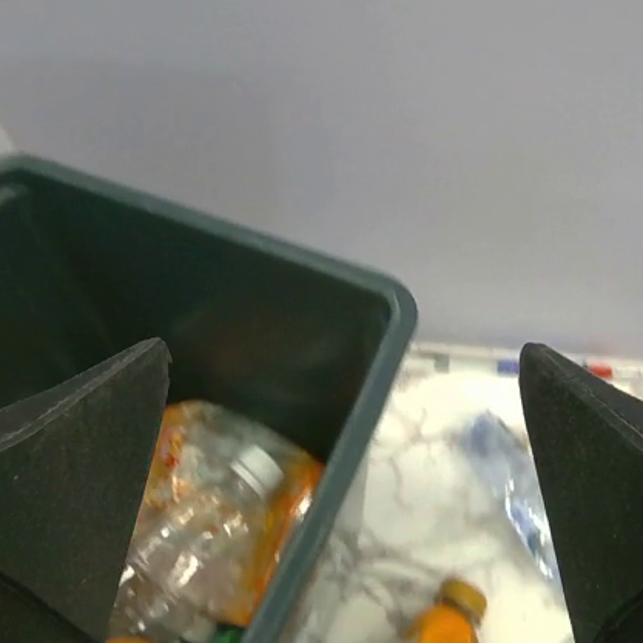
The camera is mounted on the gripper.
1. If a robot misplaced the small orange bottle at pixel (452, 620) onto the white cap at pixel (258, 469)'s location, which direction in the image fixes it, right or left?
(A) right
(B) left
A
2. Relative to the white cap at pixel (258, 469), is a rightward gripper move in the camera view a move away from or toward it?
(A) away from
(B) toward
A
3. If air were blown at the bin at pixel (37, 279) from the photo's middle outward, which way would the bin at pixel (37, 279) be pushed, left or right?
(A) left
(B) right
A
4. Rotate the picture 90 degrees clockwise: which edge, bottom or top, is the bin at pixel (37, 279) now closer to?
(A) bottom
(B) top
B
